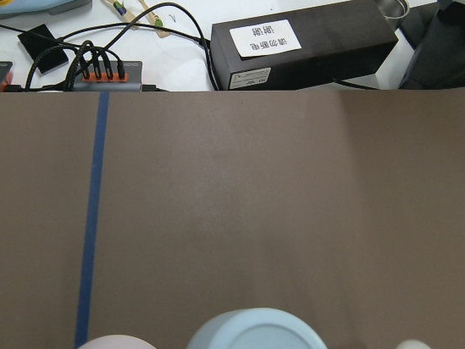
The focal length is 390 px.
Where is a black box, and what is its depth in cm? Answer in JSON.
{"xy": [347, 38], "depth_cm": 49.8}
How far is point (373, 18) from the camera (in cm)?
51.4
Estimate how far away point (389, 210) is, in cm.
36.2
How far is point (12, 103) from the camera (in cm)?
39.7
